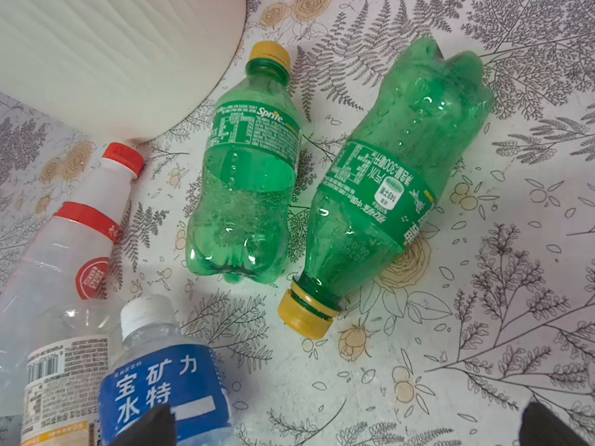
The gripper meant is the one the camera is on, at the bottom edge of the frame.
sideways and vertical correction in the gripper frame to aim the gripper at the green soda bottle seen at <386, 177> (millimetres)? Right: 21mm, then up: 29mm.
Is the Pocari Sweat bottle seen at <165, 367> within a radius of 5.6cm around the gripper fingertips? No.
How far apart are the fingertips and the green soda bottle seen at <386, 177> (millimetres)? 107mm.
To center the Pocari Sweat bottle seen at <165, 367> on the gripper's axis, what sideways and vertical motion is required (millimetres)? Left: 95mm, then down: 63mm.
